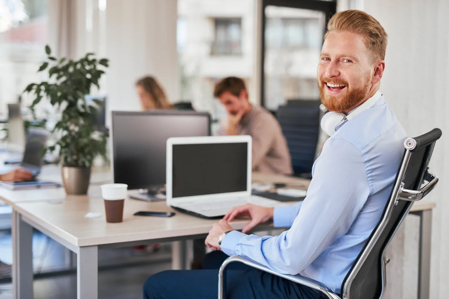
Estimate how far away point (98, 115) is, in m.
4.66
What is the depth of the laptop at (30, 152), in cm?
322.7
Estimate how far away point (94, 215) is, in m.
2.03
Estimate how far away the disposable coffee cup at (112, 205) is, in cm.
191.4
